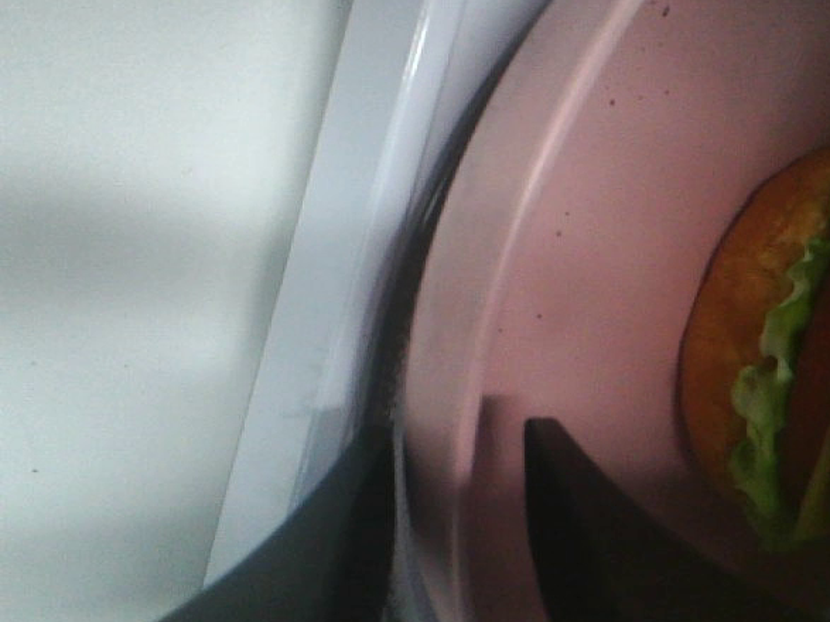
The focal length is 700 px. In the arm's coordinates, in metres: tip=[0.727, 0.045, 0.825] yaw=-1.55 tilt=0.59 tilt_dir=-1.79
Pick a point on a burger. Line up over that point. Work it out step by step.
Burger: at (793, 355)
Spot straight below the gripper: (388, 402)
Error right in the picture ≈ 0.091 m
Error up in the picture ≈ -0.006 m (measured in the arm's xy plane; from this camera angle, the point appears above the landing spot)
Picture right, in the arm's axes = (cos(yaw), sin(yaw)) = (cos(-1.55), sin(-1.55)) = (0.021, -1.000)
Picture up, in the arm's axes = (-sin(yaw), cos(yaw)) = (1.000, 0.021)
Move = error right × picture right + error up × picture up = 0.091 × (0.021, -1.000) + (-0.006) × (1.000, 0.021) = (-0.004, -0.091) m
Goal = tip + move = (0.727, 0.045) + (-0.004, -0.091) = (0.723, -0.046) m
Length of the move = √((-0.004)² + (-0.091)²) = 0.091 m
Lined up to begin with (within 0.02 m)? 0.091 ≥ 0.02, so no
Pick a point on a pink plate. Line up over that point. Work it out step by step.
Pink plate: at (655, 95)
Spot straight below the gripper: (388, 402)
Error right in the picture ≈ 0.073 m
Error up in the picture ≈ 0.048 m
Picture right, in the arm's axes = (cos(yaw), sin(yaw)) = (cos(-1.55), sin(-1.55)) = (0.021, -1.000)
Picture up, in the arm's axes = (-sin(yaw), cos(yaw)) = (1.000, 0.021)
Move = error right × picture right + error up × picture up = 0.073 × (0.021, -1.000) + 0.048 × (1.000, 0.021) = (0.050, -0.072) m
Goal = tip + move = (0.727, 0.045) + (0.050, -0.072) = (0.777, -0.027) m
Length of the move = √(0.050² + (-0.072)²) = 0.088 m
Lined up to begin with (within 0.02 m)? 0.088 ≥ 0.02, so no
